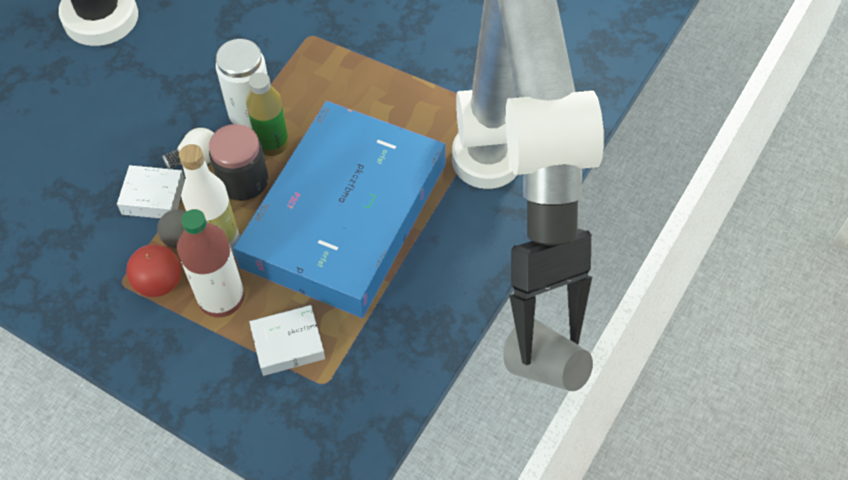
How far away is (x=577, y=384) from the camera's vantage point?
119.2 centimetres

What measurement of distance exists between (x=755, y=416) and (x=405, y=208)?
3.402 ft

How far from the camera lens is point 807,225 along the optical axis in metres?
2.409

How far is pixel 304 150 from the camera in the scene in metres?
1.585

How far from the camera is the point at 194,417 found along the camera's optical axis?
4.689ft

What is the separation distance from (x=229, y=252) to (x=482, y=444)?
0.914m

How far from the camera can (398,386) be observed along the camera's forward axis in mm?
1451

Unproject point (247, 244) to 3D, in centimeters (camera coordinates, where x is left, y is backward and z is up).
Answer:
(25.0, -150.1, -0.6)

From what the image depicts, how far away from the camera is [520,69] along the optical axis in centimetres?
112.5

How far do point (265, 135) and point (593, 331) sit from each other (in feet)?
3.174

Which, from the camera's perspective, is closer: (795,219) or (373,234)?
(373,234)

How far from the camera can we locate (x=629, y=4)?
5.947ft

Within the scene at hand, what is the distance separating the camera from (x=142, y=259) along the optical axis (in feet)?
4.845

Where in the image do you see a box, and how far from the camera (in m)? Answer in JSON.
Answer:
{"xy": [287, 340], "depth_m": 1.457}

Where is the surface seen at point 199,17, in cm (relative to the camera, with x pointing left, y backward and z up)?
(38.2, -180.2, 37.8)

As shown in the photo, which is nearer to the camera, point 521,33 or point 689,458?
point 521,33

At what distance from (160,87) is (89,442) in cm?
82.3

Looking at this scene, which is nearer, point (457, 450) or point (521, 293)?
point (521, 293)
